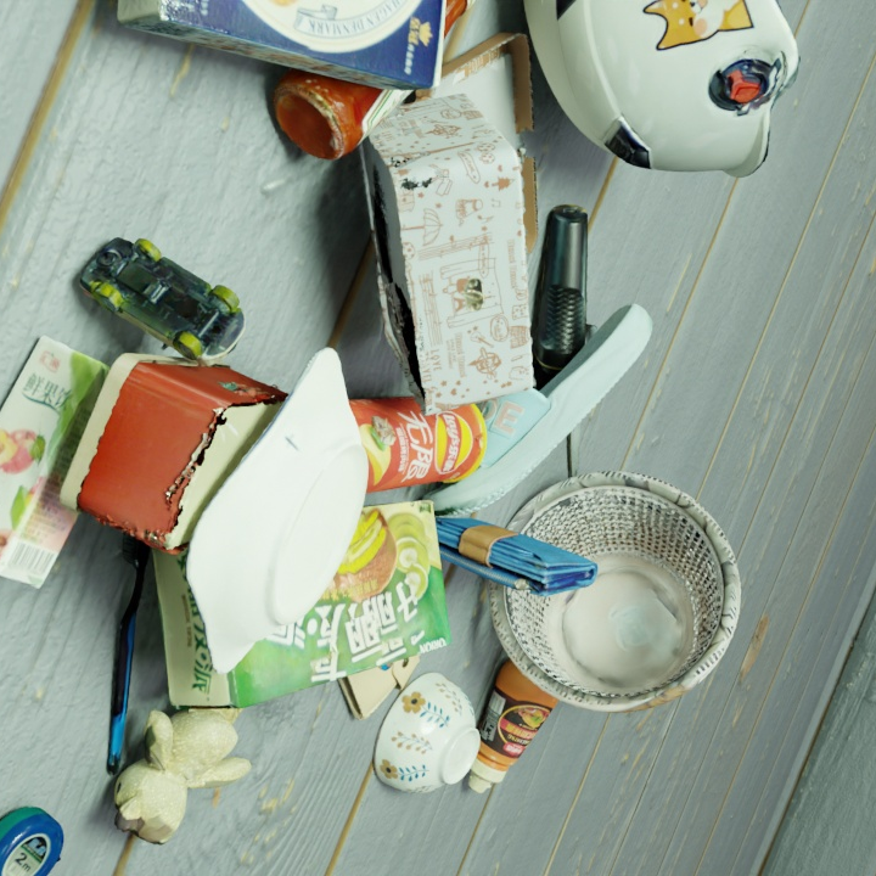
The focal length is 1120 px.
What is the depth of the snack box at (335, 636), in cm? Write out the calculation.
Edge pixels: (163, 638), (445, 576)
True span ≈ 20.1 cm
Apparent span = √((445 - 163)² + (638 - 576)²) = 289 px
Depth = focal length × true span / apparent span = 1120 × 20.1 / 289 = 77.9 cm
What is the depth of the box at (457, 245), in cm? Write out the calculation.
Edge pixels: (450, 62), (465, 404)
True span ≈ 23.9 cm
Apparent span = √((465 - 450)² + (404 - 62)²) = 342 px
Depth = focal length × true span / apparent span = 1120 × 23.9 / 342 = 78.3 cm
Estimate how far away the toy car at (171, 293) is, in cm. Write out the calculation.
Edge pixels: (94, 252), (237, 342)
True span ≈ 9.1 cm
Apparent span = √((237 - 94)² + (342 - 252)²) = 169 px
Depth = focal length × true span / apparent span = 1120 × 9.1 / 169 = 60.3 cm
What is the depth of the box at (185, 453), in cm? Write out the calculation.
Edge pixels: (224, 365), (141, 541)
True span ≈ 10.7 cm
Apparent span = √((224 - 141)² + (541 - 365)²) = 195 px
Depth = focal length × true span / apparent span = 1120 × 10.7 / 195 = 61.5 cm
